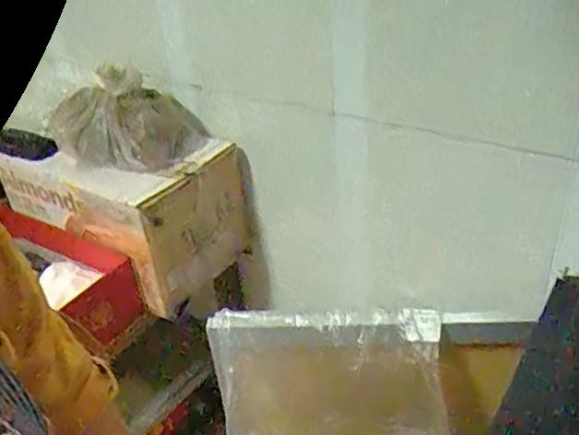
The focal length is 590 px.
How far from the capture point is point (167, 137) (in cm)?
85.3

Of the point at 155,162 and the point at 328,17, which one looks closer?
the point at 328,17

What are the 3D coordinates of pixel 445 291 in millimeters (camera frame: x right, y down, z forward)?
(224, 106, 846)

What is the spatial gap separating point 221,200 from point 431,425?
0.446 m

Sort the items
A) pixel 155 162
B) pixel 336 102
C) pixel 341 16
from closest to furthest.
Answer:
pixel 341 16 → pixel 336 102 → pixel 155 162

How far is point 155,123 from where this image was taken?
2.788ft

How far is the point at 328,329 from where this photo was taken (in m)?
0.720

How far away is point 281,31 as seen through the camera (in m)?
0.788

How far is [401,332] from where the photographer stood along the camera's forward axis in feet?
2.336

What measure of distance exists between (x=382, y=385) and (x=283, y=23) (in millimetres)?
482

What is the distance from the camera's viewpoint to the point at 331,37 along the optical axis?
68.4 centimetres

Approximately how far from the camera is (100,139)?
34.71 inches

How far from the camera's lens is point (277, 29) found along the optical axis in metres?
0.802

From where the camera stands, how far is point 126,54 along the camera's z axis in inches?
34.51

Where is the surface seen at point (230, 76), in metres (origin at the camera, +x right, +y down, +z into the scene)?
(-0.091, -0.215, 0.902)

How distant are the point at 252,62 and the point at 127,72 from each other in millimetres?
185

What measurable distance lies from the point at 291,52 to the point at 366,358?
0.403m

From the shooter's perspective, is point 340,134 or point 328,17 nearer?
point 328,17

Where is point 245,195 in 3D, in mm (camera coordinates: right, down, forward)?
(-68, -34, 923)

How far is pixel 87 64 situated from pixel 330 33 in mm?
394

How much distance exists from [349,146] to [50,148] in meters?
0.488

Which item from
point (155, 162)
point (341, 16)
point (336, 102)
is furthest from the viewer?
point (155, 162)

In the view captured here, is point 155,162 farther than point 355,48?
Yes
